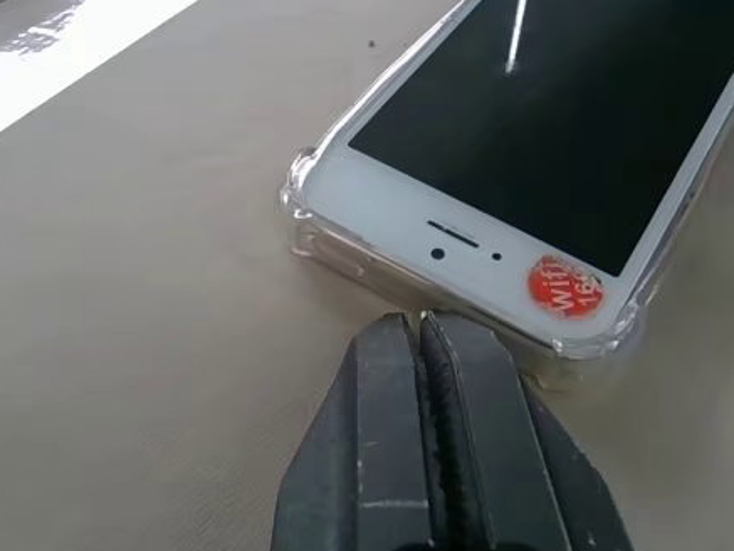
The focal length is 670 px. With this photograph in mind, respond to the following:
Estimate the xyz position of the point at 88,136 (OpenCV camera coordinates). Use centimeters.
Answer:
(-5.4, -2.7, 12.7)

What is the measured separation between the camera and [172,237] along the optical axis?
0.118 m

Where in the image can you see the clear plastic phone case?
(319, 229)

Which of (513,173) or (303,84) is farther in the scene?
(303,84)

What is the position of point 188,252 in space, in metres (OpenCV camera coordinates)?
(-0.031, -0.004, 0.117)

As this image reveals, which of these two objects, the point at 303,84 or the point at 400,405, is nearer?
the point at 400,405

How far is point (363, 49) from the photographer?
14.6cm

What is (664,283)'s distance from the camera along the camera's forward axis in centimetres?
12.6

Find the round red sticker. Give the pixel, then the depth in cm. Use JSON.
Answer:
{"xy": [563, 286], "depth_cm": 10.6}

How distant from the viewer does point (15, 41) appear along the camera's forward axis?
141 mm

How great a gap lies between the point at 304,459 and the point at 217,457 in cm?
3.4

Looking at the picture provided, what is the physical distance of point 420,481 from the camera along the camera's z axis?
2.40 inches

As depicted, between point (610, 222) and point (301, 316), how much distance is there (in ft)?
0.179

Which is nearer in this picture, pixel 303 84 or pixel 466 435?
pixel 466 435

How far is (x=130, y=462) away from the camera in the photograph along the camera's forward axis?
0.306ft

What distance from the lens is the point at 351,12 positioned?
0.498 feet

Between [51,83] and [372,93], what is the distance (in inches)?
2.60

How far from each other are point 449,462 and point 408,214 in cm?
5.6

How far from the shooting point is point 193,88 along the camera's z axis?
0.446 feet
